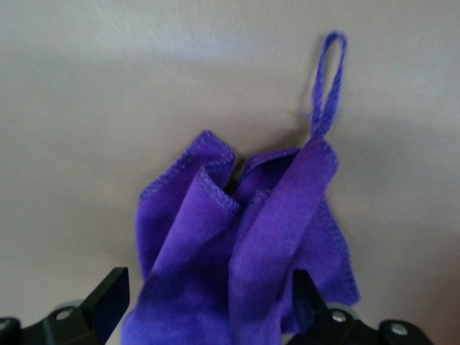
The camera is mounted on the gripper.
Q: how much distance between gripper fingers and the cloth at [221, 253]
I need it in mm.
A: 25 mm
